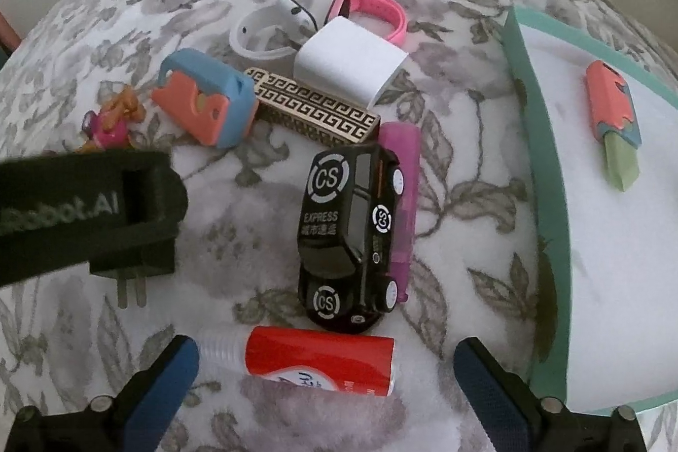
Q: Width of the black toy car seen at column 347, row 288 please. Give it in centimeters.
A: 3.3 centimeters
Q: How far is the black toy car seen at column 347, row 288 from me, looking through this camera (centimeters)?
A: 10.2 centimeters
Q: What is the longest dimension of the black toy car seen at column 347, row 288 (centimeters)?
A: 6.5 centimeters
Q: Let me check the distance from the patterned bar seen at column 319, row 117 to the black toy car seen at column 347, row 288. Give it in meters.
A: 0.078 meters
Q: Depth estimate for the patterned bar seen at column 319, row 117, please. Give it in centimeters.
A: 13.1 centimeters
